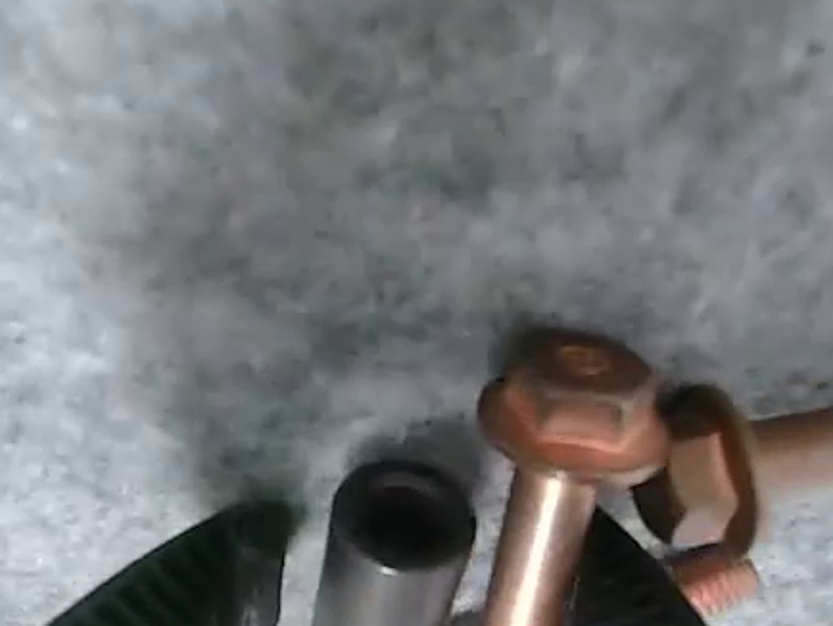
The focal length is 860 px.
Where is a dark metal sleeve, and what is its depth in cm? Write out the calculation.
Position in the image: (402, 532)
Opposite edges: (321, 580), (452, 602)
Size in pixels = √((452 − 321)² + (602 − 580)²) = 133 px
Real size ≈ 1.6 cm
Depth = focal length × real size ÷ size in pixels = 860 × 1.6 ÷ 133 = 10.3 cm
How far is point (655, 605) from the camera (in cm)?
9.8
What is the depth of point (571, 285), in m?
0.095
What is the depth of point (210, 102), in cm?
7.9
